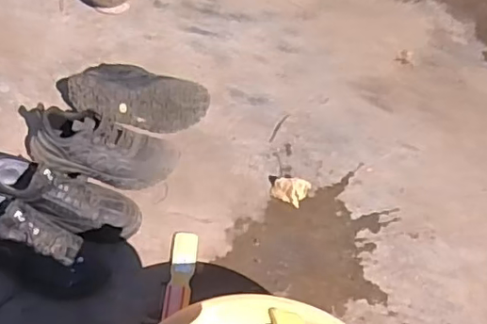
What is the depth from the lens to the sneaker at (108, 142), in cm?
113.3
